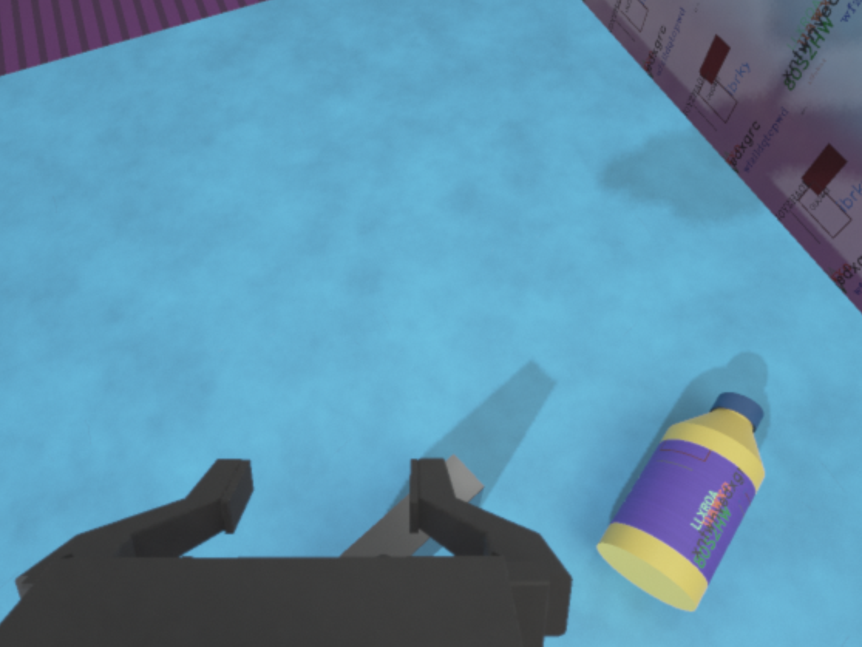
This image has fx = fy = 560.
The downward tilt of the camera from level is 61 deg.
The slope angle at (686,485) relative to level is 19 deg.
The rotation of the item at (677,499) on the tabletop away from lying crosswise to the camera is 53 deg.
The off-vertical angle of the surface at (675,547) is 89 deg.
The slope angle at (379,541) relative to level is 0 deg.
